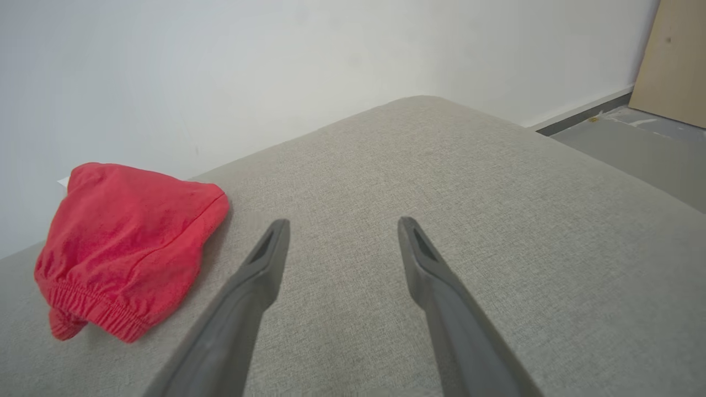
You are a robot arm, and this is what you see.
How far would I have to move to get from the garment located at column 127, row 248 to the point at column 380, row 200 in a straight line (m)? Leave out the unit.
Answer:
0.220
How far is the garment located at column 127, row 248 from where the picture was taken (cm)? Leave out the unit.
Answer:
21.3
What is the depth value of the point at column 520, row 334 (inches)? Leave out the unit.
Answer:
6.2
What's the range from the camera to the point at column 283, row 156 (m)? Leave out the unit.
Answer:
0.411
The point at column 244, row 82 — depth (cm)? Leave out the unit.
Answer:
56.0
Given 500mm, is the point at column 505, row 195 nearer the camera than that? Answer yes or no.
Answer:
yes
